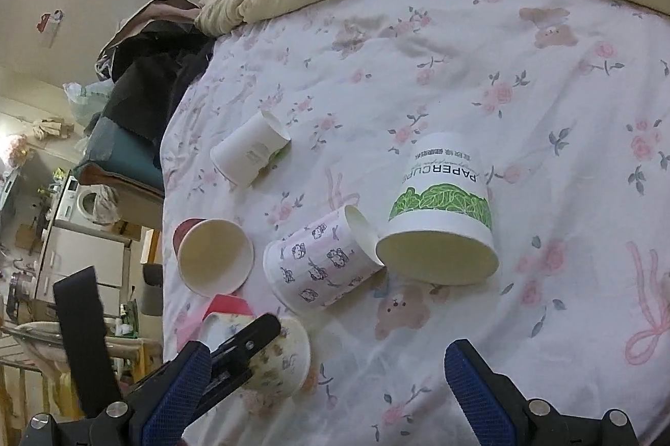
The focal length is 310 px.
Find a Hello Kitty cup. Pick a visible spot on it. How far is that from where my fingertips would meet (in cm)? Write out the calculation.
Where the fingertips would meet: pixel (330, 344), depth ≈ 12.9 cm
Hello Kitty cup: pixel (310, 269), depth ≈ 21.5 cm
Forward = object depth − fingertip depth = 21.5 − 12.9 = 8.6 cm
Right of the fingertips ≈ -1.3 cm
Down from the fingertips ≈ -2.8 cm
Total distance = √(forward² + right² + down²) = √(8.6² + (-1.3)² + (-2.8)²) = 9.1 cm
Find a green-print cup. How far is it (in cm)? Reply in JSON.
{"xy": [437, 239], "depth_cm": 15.5}
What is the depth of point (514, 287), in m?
0.160
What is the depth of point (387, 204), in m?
0.254
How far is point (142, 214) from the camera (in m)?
0.962
